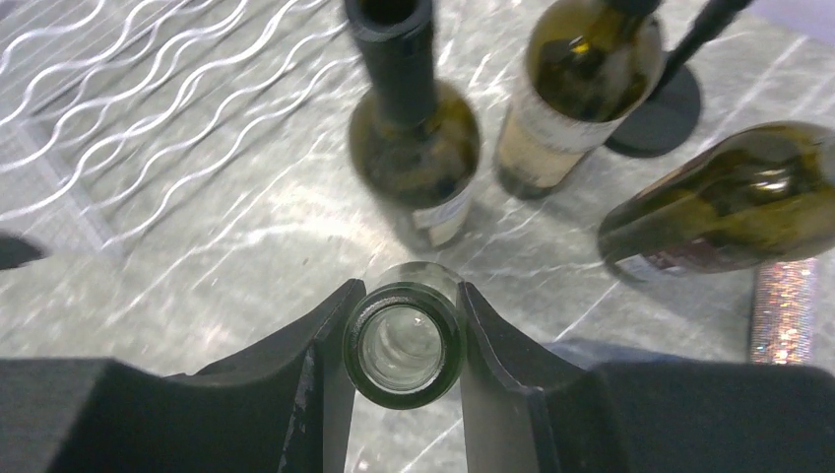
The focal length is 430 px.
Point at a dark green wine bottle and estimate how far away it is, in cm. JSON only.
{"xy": [413, 128], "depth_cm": 18.6}
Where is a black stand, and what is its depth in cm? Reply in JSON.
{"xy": [659, 125], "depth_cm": 40.4}
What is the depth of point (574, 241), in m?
0.404
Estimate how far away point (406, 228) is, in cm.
29.2
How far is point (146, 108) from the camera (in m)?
0.448
